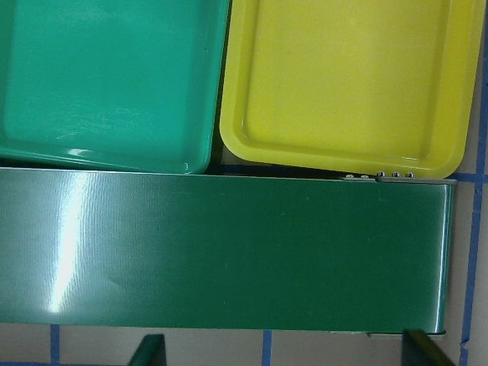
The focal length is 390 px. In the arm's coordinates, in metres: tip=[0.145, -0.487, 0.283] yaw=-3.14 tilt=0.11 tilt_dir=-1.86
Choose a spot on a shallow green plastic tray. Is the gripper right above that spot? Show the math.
Shallow green plastic tray: pixel (103, 83)
Where the gripper would land: (259, 258)
Error right in the image ≈ -0.165 m
Error up in the image ≈ 0.187 m
Image right, in the arm's axes = (cos(yaw), sin(yaw)) = (cos(-3.14), sin(-3.14)) = (-1.000, -0.002)
Image up, in the arm's axes = (-sin(yaw), cos(yaw)) = (0.002, -1.000)
Move = error right × image right + error up × image up = -0.165 × (-1.000, -0.002) + 0.187 × (0.002, -1.000) = (0.165, -0.187) m
Target = tip + move = (0.145, -0.487) + (0.165, -0.187) = (0.310, -0.674) m
Distance to move = √(0.165² + (-0.187)²) = 0.249 m
Lined up (within 0.02 m)? 0.249 ≥ 0.02, so no
